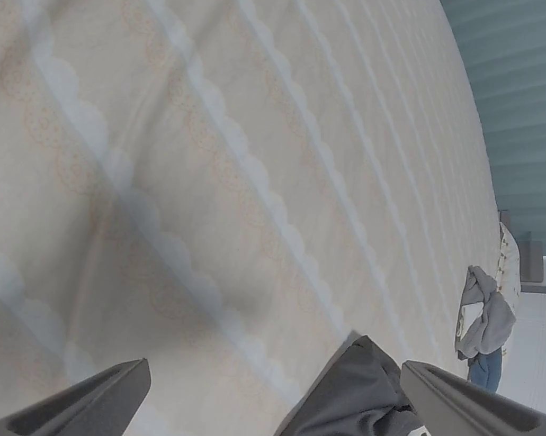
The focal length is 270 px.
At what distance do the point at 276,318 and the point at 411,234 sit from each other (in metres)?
0.251

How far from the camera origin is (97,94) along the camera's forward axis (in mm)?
119

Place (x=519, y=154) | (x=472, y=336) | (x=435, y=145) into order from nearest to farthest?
(x=435, y=145), (x=472, y=336), (x=519, y=154)

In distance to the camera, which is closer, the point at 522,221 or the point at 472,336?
the point at 472,336

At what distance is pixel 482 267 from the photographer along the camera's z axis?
0.775 metres

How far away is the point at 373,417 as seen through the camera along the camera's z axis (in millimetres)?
222

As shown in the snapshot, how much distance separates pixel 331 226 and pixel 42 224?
20.5cm

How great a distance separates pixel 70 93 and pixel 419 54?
0.586 meters

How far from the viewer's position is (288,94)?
21.0cm

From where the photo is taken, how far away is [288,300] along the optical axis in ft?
0.648

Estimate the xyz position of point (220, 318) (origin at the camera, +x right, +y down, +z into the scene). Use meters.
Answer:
(-0.032, 0.061, 0.159)

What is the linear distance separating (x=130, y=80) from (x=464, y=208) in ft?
2.353

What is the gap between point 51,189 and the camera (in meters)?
0.104

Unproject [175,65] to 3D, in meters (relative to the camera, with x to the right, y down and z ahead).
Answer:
(-0.058, -0.092, 0.149)

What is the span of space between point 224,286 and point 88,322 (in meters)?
0.079

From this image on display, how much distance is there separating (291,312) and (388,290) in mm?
161

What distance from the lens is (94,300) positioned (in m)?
0.114

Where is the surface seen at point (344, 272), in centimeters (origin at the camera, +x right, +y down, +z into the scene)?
(6.6, 5.0, 24.6)

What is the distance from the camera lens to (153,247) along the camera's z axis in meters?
0.136

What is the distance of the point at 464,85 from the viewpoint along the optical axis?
31.97 inches

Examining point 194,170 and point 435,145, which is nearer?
point 194,170

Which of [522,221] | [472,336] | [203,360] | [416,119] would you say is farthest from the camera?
[522,221]

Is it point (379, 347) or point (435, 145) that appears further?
point (435, 145)
